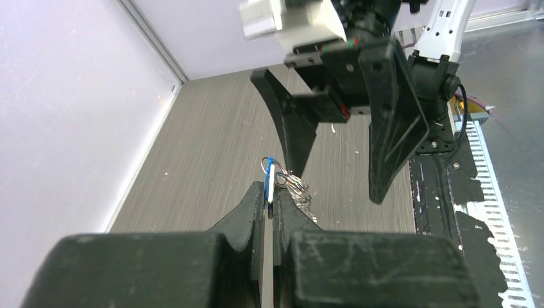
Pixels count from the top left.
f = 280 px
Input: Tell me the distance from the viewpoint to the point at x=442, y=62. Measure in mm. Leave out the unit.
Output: 444
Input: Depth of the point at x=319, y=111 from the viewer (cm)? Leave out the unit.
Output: 29.4
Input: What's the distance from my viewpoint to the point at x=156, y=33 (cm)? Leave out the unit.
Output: 89.0
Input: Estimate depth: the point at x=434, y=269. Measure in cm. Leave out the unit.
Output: 3.1
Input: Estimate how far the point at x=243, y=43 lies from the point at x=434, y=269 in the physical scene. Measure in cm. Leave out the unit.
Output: 90.9
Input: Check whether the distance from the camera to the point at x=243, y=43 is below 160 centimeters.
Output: Yes
